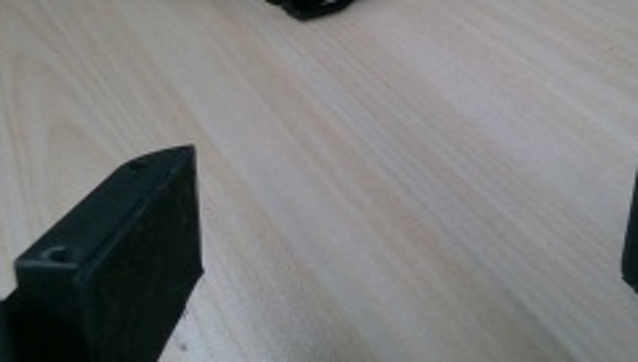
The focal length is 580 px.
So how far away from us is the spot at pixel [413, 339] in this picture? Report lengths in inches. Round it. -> 5 inches
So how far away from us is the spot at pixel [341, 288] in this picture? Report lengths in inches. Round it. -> 5 inches
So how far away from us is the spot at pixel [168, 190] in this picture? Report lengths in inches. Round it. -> 3 inches
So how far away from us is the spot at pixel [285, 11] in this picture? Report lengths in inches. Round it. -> 8 inches
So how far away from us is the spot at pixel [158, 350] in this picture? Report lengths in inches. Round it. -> 3 inches
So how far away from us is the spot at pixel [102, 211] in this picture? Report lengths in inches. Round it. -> 3 inches
